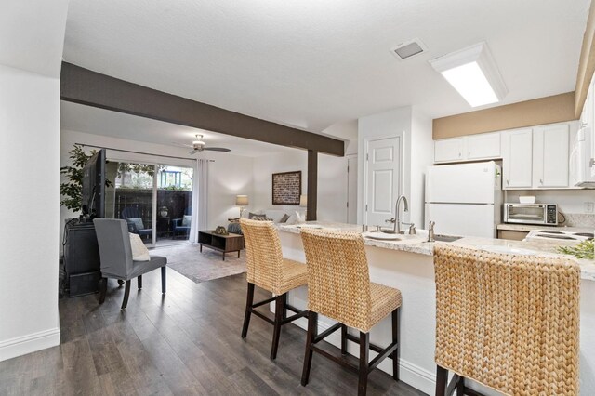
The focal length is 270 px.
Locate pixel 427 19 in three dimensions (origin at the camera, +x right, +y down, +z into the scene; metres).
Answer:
(0.85, -1.17, 1.80)

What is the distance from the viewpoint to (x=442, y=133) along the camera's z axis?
12.7 feet

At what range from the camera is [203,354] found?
2102mm

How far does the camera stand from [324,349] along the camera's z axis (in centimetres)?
221

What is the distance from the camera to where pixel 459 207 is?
3.31 meters

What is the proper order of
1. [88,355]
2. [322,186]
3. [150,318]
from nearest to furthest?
[88,355] < [150,318] < [322,186]

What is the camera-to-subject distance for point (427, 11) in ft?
5.65

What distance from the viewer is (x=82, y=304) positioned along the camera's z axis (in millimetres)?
3045

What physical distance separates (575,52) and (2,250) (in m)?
4.69

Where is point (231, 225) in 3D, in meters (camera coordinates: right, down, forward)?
(-1.48, 0.61, 6.10)

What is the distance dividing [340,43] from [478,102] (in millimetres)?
1912

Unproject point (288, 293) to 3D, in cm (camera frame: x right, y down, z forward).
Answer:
(-9, 96, 276)

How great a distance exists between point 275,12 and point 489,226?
3.07 metres

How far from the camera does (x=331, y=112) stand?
375cm

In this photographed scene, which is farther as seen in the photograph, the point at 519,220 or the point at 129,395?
the point at 519,220

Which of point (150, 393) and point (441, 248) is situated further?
point (150, 393)

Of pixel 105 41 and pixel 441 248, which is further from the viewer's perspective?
pixel 105 41

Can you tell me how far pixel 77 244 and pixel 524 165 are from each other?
5457 mm

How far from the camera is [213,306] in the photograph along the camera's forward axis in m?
3.04

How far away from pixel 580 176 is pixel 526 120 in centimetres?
162

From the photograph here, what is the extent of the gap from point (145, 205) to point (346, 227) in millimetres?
5475

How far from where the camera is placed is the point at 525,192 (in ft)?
11.6

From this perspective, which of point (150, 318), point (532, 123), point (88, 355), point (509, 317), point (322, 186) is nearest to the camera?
point (509, 317)
